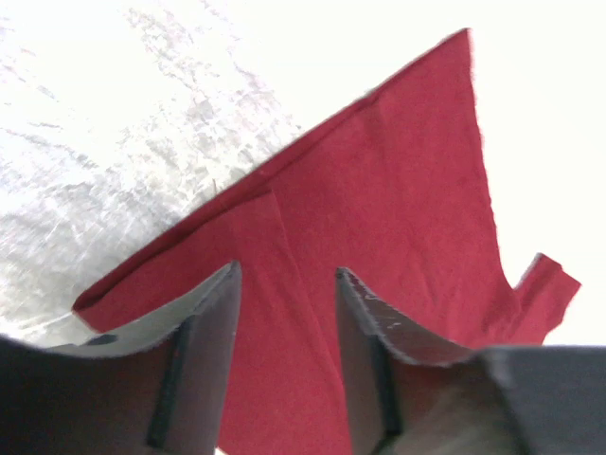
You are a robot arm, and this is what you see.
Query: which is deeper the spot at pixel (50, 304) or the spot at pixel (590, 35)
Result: the spot at pixel (590, 35)
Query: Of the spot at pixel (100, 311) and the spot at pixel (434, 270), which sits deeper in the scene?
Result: the spot at pixel (434, 270)
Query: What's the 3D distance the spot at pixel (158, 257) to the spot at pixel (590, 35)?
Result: 0.466 meters
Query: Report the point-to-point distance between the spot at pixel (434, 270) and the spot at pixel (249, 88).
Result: 0.262 meters
